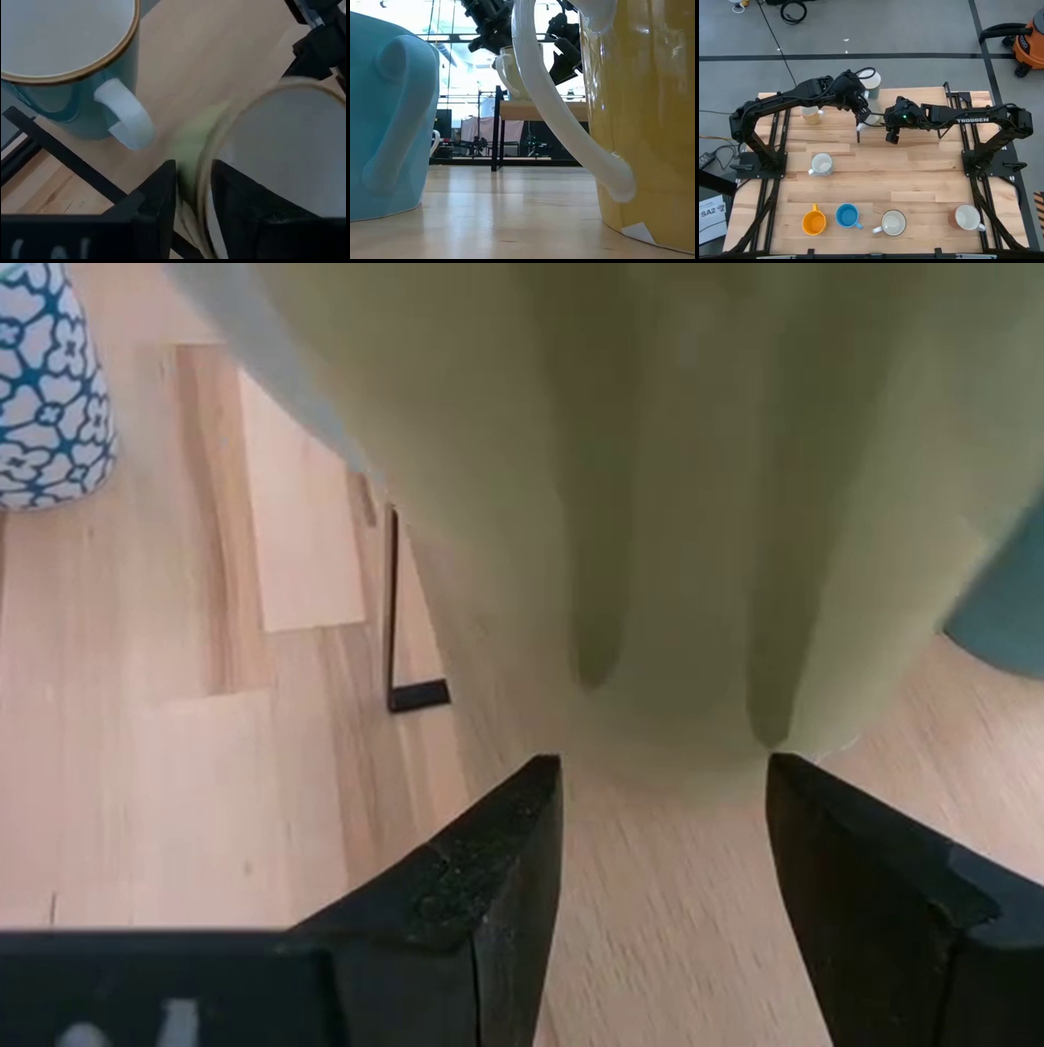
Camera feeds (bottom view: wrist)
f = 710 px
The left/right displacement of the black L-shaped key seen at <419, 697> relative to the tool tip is nine centimetres left.
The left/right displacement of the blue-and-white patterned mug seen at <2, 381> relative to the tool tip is twenty-one centimetres left.
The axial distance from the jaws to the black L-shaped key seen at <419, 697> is eighteen centimetres.
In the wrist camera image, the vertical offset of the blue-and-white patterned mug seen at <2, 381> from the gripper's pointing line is six centimetres up.
